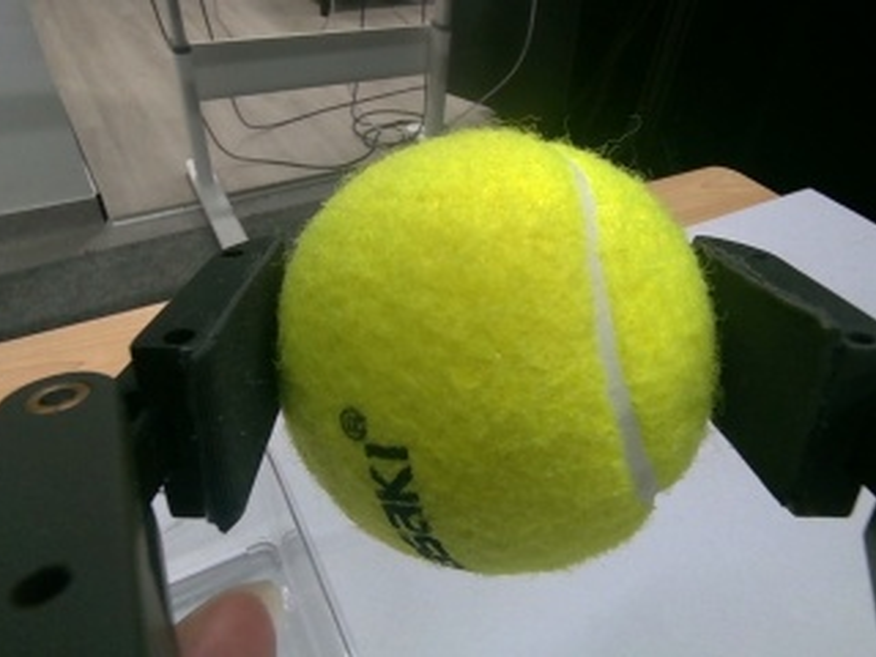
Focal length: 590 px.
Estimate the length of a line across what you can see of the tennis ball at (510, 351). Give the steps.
Real size ≈ 6.5 cm
Opposite edges: (280, 351), (713, 351)
Apparent size = 713 - 280 = 433 px
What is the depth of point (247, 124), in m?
2.12
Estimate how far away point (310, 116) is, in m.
2.23
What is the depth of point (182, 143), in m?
1.97
